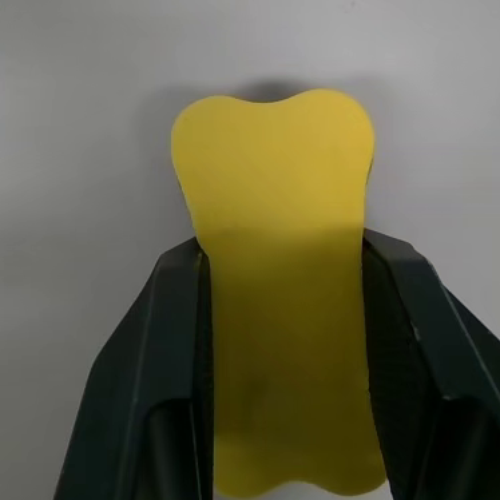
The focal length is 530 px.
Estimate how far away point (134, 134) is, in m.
0.10
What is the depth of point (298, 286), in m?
0.09
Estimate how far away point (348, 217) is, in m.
0.09
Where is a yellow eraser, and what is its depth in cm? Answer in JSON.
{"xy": [274, 193], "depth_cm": 8.9}
